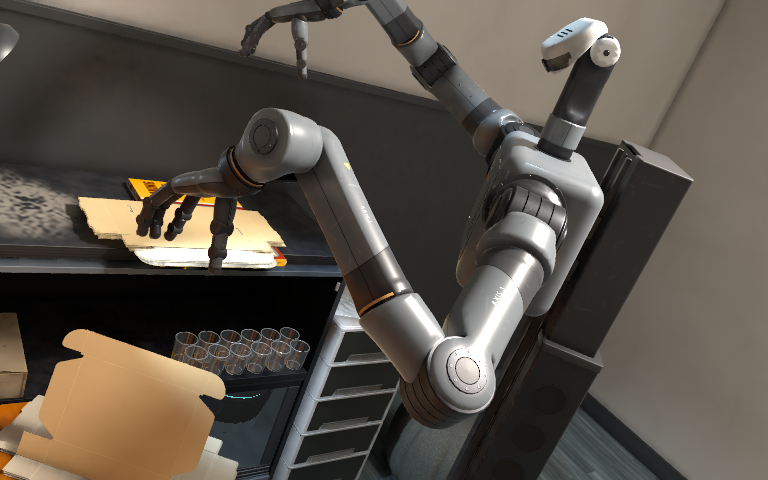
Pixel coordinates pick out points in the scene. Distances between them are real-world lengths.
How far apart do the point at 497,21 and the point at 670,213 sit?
1.163 m

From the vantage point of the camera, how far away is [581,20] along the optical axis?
42.87 inches

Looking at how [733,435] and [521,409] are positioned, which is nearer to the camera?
[521,409]

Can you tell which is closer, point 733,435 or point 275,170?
point 275,170

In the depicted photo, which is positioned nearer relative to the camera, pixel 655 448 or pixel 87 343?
pixel 87 343

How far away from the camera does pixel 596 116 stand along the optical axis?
2.525m

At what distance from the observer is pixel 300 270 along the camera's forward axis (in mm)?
1557

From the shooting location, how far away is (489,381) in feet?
2.492

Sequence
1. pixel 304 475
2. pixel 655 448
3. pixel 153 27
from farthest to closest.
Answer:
1. pixel 655 448
2. pixel 304 475
3. pixel 153 27

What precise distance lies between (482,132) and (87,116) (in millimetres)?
886

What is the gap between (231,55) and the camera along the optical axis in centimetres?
160.8

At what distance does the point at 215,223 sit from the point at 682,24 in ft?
7.468

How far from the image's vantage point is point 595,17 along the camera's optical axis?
88.68 inches

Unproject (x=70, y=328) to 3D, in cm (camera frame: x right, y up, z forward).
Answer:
(-73.8, -20.8, 156.7)

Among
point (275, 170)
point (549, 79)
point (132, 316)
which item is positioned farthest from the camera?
point (549, 79)

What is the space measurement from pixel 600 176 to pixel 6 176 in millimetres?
2137

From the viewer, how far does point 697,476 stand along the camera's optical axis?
259.7cm

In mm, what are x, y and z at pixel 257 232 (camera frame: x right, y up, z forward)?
(-288, 17, 1517)

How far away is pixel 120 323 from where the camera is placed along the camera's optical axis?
1651 millimetres

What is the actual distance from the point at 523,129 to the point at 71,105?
0.985 m

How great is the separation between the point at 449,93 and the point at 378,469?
130.1 cm

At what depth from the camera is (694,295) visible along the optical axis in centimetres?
263.8

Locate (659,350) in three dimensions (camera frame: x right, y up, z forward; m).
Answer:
(1.134, -0.455, 2.740)
